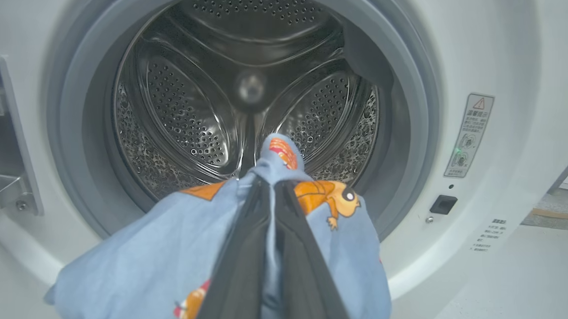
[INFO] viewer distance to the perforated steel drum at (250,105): 50.7 cm
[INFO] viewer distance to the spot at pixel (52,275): 22.1 cm
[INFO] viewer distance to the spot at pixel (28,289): 21.3 cm
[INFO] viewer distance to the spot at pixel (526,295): 76.9 cm
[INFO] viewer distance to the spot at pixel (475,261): 27.2 cm
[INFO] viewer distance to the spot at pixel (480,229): 24.4 cm
